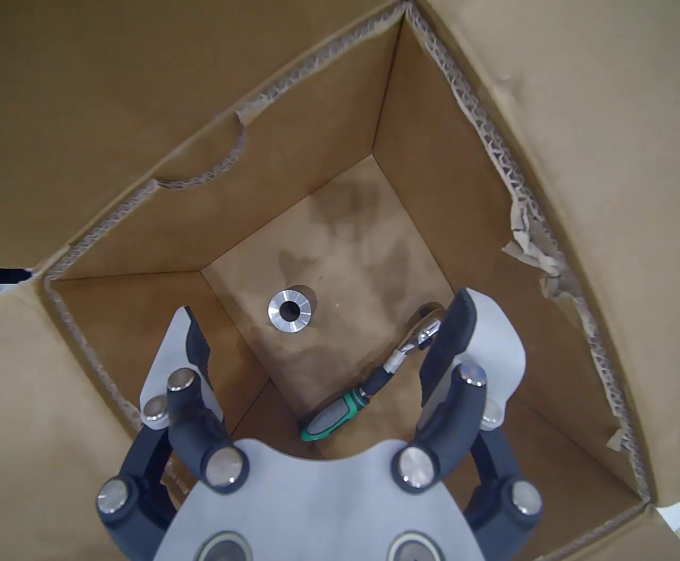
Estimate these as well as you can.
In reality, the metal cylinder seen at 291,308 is 42 mm wide.
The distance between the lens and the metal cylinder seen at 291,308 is 235 mm.
